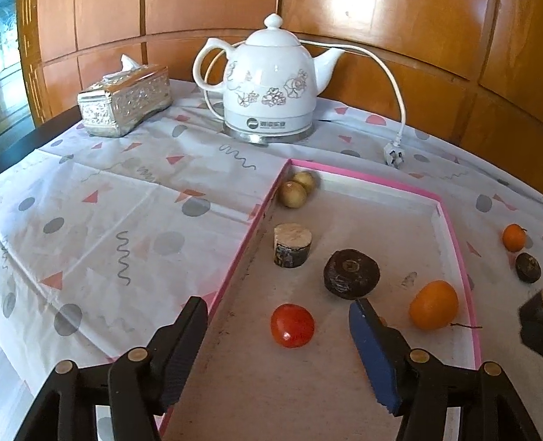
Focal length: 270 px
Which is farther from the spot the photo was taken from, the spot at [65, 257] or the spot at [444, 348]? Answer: spot at [65, 257]
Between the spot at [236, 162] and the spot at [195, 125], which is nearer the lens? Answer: spot at [236, 162]
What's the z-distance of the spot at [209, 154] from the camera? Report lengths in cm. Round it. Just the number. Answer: 35
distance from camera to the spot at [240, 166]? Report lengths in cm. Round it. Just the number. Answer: 33
